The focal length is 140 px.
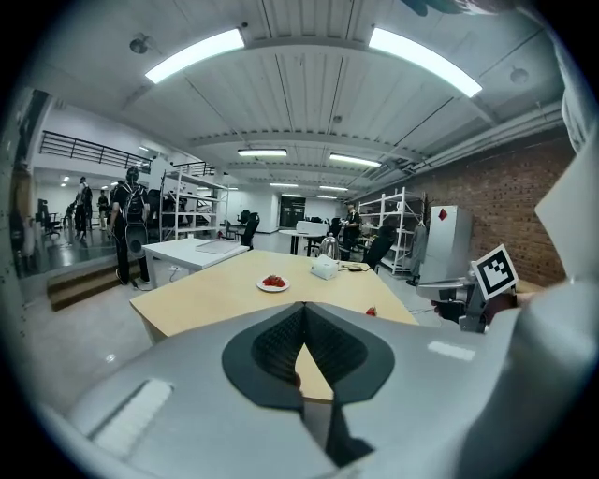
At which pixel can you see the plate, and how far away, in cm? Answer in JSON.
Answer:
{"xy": [273, 289], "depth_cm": 56.5}

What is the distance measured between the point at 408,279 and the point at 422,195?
6.338ft

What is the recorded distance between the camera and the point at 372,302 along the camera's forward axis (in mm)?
524

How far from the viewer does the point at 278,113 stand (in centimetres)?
197.1

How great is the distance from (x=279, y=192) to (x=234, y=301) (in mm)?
5084

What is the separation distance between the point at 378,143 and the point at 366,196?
2696 mm

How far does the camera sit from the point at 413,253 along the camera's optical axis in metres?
2.346

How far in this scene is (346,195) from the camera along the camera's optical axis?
505.5cm

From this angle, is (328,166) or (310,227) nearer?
(310,227)

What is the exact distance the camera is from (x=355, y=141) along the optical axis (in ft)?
8.062

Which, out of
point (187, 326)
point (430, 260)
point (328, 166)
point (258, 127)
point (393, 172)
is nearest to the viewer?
point (187, 326)

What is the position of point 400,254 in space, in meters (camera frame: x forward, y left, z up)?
(2.969, -2.367, -0.452)

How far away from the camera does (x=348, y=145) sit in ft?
8.136

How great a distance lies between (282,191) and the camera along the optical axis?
5.082 metres

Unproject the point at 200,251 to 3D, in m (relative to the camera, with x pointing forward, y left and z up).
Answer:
(0.945, 0.767, -0.115)

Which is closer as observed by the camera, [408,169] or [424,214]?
[424,214]

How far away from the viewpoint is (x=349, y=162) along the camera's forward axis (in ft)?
12.446

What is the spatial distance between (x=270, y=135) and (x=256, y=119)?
476 millimetres
